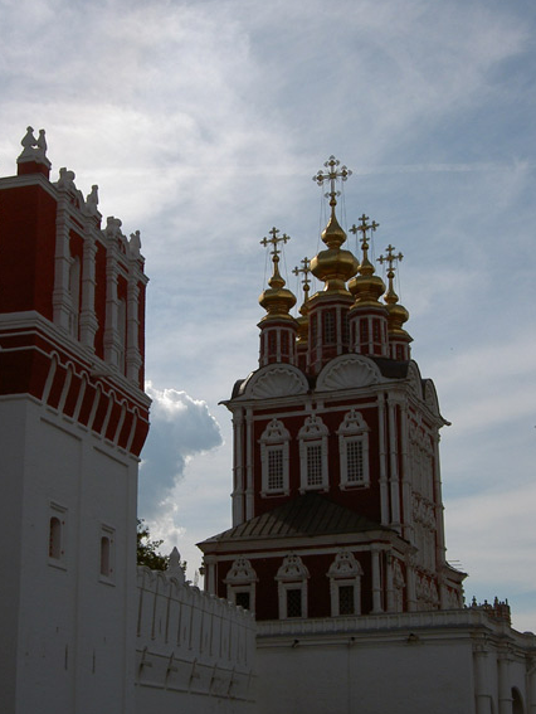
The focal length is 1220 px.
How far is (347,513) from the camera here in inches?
1928

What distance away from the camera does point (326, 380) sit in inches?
2065

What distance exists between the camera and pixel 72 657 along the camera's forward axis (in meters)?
24.4

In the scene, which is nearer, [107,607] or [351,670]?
[107,607]

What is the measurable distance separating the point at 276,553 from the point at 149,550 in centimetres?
1740

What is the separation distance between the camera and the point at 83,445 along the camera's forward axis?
84.7 ft

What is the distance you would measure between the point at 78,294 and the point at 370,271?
1273 inches

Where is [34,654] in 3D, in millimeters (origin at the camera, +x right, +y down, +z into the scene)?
(-4396, 5593, 22774)

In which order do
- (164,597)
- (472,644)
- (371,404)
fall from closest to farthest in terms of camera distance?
(164,597), (472,644), (371,404)

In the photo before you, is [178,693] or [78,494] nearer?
[78,494]

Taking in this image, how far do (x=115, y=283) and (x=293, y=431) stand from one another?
25623mm

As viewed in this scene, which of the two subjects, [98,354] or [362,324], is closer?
[98,354]

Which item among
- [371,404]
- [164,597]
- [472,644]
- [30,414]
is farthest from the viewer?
[371,404]

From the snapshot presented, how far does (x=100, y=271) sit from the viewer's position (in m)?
27.6

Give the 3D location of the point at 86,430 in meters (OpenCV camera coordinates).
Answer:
(-3.90, 1.56, 26.02)

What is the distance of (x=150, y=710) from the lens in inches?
1220

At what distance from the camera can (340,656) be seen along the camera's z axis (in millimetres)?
41530

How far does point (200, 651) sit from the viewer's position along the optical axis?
35567 mm

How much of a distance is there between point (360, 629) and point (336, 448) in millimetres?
11457

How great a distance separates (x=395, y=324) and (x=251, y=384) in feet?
34.4

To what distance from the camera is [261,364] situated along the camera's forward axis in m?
57.2

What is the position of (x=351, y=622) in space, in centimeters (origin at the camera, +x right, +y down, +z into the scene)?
(289, 918, 4180)

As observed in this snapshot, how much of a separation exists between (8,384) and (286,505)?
28503mm
